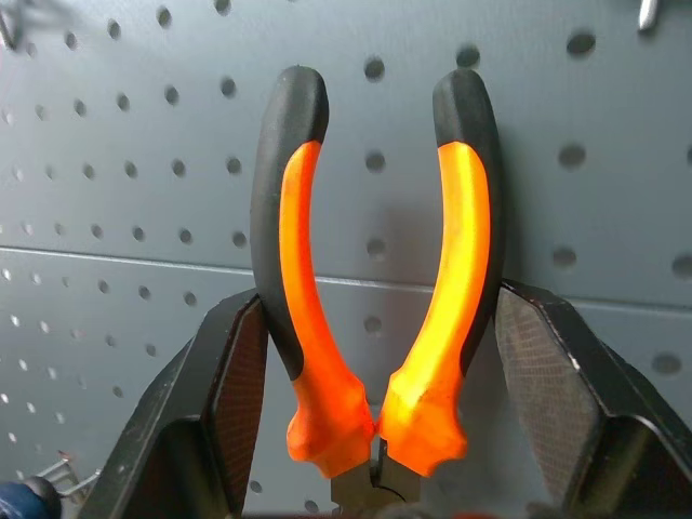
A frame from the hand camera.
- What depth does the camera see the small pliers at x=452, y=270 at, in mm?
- 90mm
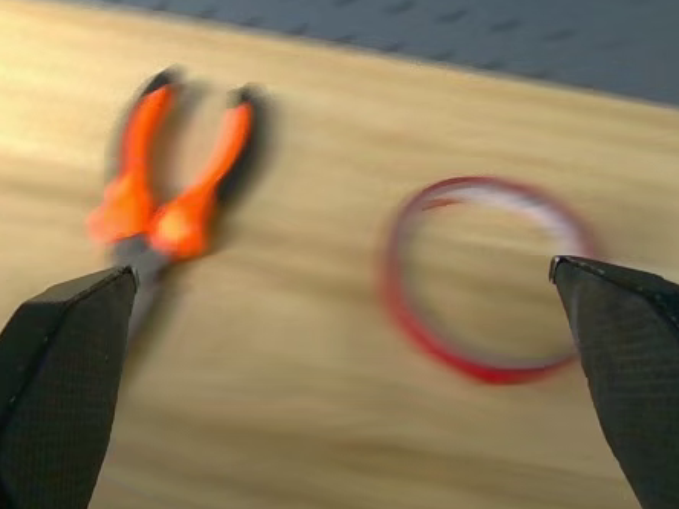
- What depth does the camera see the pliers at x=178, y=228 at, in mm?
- 228mm
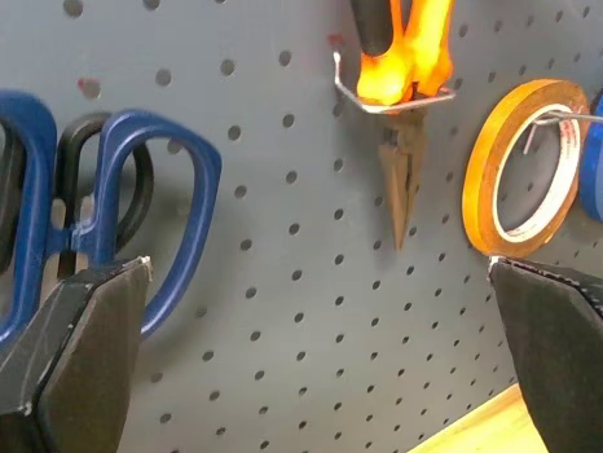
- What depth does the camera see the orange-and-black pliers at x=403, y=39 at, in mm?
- 192mm
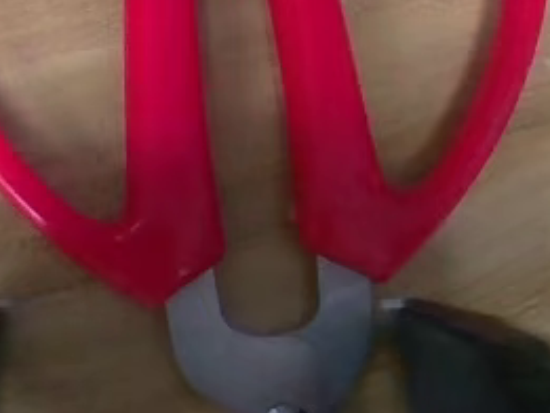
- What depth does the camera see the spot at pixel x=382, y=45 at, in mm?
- 123mm
